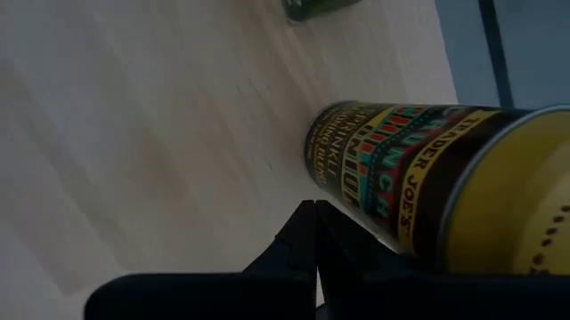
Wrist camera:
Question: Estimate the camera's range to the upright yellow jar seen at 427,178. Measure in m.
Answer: It's roughly 0.071 m from the lens.

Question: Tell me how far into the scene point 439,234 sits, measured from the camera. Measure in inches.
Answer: 2.6 in.

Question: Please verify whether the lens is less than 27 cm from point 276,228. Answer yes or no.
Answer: yes

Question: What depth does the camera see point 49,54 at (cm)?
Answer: Point 49,54 sits about 11.2 cm away.

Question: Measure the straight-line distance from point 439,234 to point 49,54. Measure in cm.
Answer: Looks like 14.9 cm.

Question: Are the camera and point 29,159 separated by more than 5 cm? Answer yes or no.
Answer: yes

